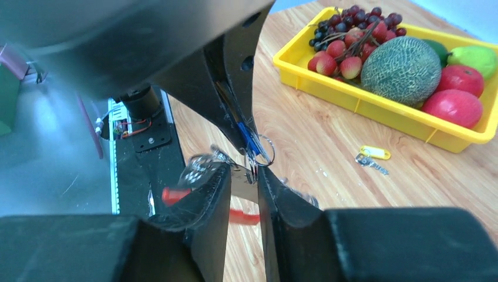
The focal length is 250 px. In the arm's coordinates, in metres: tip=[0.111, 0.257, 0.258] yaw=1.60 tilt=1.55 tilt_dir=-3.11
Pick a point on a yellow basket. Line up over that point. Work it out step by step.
Yellow basket: pixel (441, 133)
Going straight down, the gripper lands at: (236, 170)
Offset right in the picture: about 0.295 m
Offset up in the picture: about 0.173 m
Picture right, in the arm's axes = (cos(yaw), sin(yaw)) = (cos(1.60), sin(1.60)) = (-0.029, 1.000)
Picture up, in the arm's axes = (-sin(yaw), cos(yaw)) = (-1.000, -0.029)
Move = offset right * picture right + offset up * picture up = 0.295 * (-0.029, 1.000) + 0.173 * (-1.000, -0.029) = (-0.182, 0.290) m
New position = tip + move = (0.111, 0.257) + (-0.182, 0.290) = (-0.071, 0.547) m
Length of the move = sqrt((-0.182)^2 + 0.290^2) = 0.342 m
Lined up already (within 0.02 m)? 0.342 >= 0.02, so no
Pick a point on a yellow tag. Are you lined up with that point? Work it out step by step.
Yellow tag: pixel (377, 153)
Going straight down, the gripper lands at: (236, 170)
Offset right in the picture: about 0.207 m
Offset up in the picture: about 0.167 m
Picture right, in the arm's axes = (cos(yaw), sin(yaw)) = (cos(1.60), sin(1.60)) = (-0.029, 1.000)
Picture up, in the arm's axes = (-sin(yaw), cos(yaw)) = (-1.000, -0.029)
Move = offset right * picture right + offset up * picture up = 0.207 * (-0.029, 1.000) + 0.167 * (-1.000, -0.029) = (-0.173, 0.202) m
New position = tip + move = (0.111, 0.257) + (-0.173, 0.202) = (-0.062, 0.459) m
Length of the move = sqrt((-0.173)^2 + 0.202^2) = 0.266 m
Lined up (within 0.02 m)? 0.266 >= 0.02, so no
